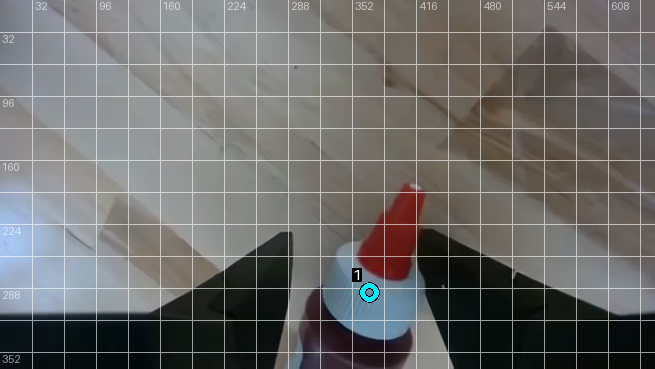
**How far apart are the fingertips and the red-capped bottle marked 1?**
0.9 inches.

